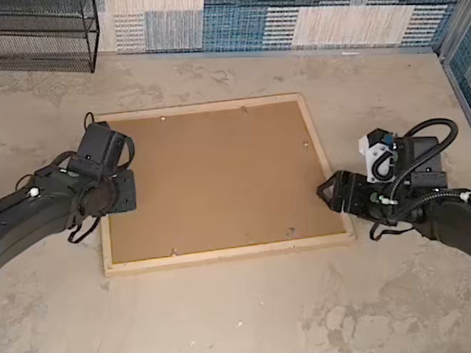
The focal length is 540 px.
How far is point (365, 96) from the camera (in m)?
1.156
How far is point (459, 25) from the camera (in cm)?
121.4
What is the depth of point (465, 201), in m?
0.648
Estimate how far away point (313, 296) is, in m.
0.886
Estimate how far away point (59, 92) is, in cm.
117.3
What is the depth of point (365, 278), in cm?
91.3
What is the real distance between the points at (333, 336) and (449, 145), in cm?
34.8
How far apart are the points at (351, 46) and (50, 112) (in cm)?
71.1
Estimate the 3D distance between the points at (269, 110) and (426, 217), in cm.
47.7
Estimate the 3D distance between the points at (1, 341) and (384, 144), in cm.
68.0
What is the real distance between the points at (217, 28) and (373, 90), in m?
0.365
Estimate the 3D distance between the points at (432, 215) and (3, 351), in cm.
65.4
